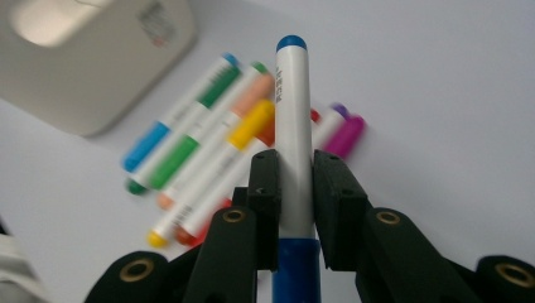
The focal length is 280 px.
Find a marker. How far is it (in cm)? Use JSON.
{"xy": [165, 125], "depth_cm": 23.0}
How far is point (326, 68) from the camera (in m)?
0.239
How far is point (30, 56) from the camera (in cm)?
17.9
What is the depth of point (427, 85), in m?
0.212
